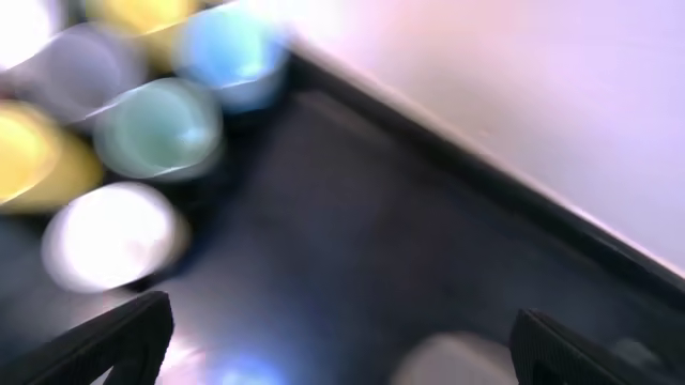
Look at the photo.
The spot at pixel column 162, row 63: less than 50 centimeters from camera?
yes
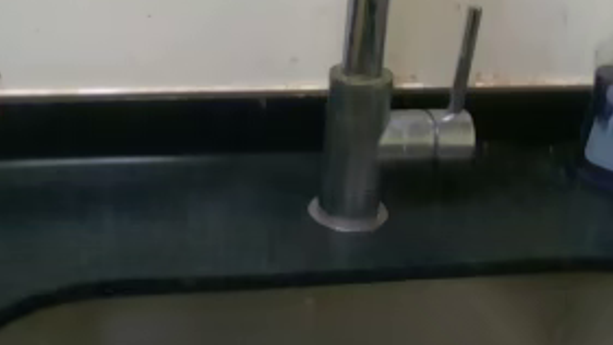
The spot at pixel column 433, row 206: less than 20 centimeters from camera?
no
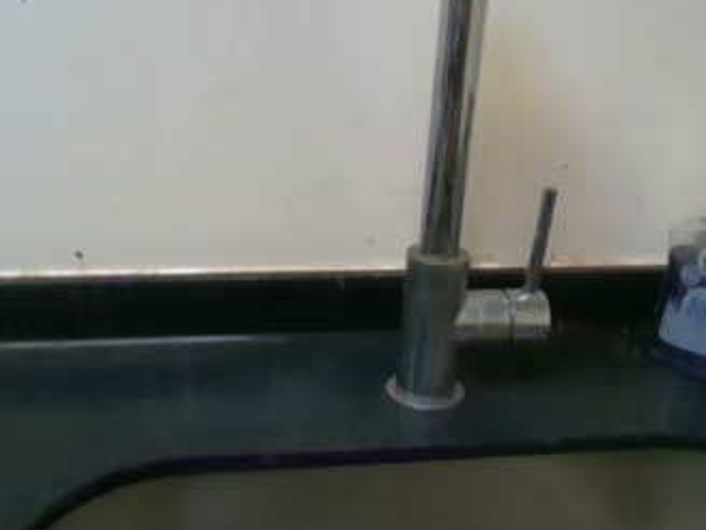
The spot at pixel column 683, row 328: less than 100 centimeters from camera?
yes
